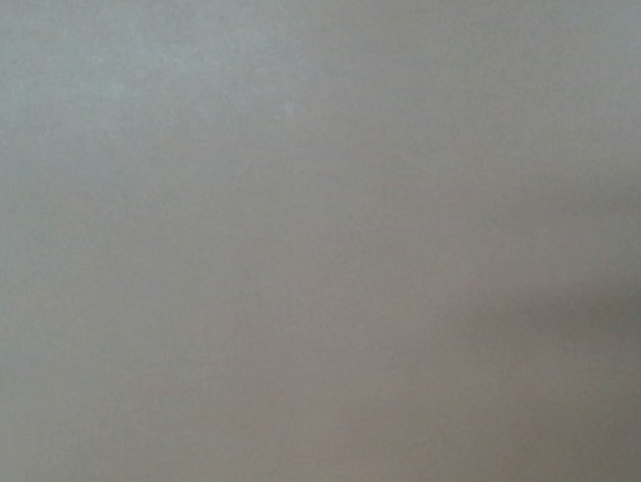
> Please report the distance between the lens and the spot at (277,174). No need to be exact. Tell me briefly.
It's 64 cm away.
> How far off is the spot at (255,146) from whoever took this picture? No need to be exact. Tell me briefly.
That's 64 cm.
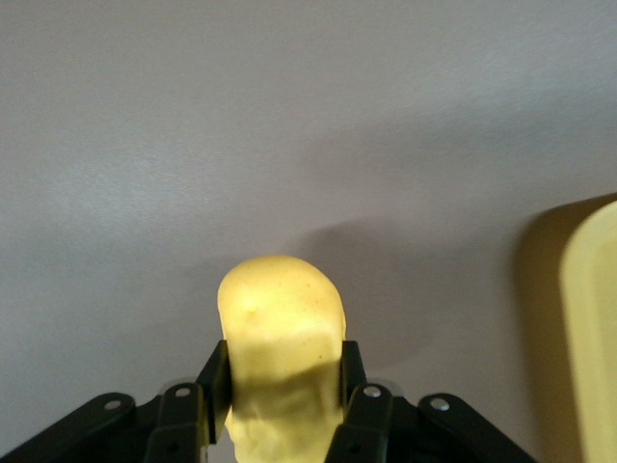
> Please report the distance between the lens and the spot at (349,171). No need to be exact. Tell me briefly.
It's 21 cm away.
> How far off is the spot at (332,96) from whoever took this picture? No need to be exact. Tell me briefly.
That's 21 cm.
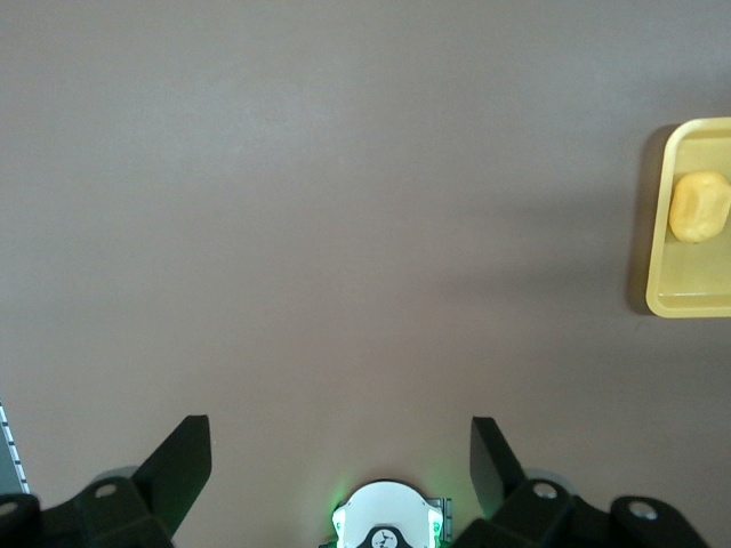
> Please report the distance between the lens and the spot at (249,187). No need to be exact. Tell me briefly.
It's 63 cm away.
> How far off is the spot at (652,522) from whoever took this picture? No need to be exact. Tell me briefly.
That's 9 cm.
